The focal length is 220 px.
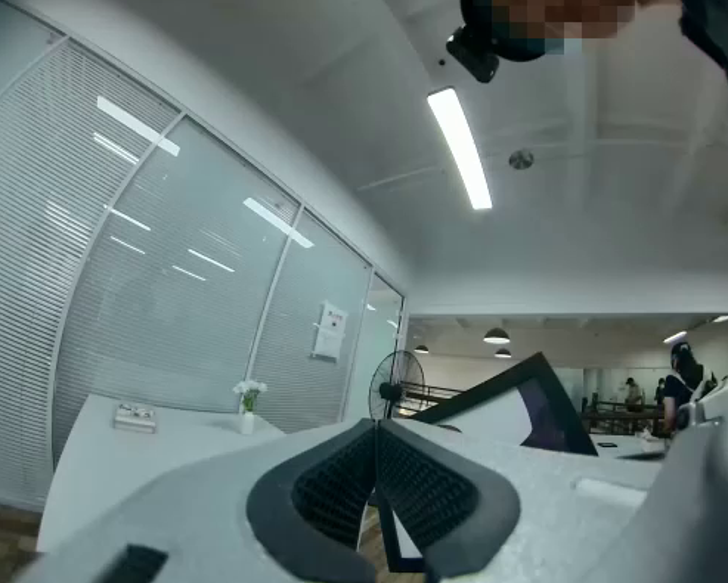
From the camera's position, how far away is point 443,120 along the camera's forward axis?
53.75 inches

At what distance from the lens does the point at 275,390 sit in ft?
4.923

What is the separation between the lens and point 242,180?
1.394 meters

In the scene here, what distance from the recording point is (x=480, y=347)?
5.855 m

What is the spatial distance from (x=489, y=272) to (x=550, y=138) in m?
1.879

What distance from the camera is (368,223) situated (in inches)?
102.51

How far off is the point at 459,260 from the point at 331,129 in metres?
2.502

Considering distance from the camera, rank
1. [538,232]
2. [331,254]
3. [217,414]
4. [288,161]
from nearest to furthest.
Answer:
1. [217,414]
2. [288,161]
3. [331,254]
4. [538,232]

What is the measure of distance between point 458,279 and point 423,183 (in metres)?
1.458

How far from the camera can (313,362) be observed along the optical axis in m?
1.833

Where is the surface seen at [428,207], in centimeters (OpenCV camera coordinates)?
(93.1, -123.9, 309.5)

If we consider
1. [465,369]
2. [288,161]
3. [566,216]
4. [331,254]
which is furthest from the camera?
[465,369]

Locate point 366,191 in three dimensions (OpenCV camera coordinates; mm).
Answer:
(28, -1215, 2599)

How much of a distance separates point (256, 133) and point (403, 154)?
5.355 ft

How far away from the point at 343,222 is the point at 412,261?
65.60 inches

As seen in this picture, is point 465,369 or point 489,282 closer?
point 489,282

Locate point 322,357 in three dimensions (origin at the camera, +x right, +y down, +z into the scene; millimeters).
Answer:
(-374, 590, 1919)

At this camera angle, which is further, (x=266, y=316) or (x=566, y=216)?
(x=566, y=216)

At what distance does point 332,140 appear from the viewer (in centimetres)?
213.4

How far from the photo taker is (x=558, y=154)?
5.874 feet

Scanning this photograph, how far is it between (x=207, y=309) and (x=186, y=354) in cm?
29.3

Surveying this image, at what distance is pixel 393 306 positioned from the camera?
3.074 m

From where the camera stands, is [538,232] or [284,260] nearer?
[284,260]
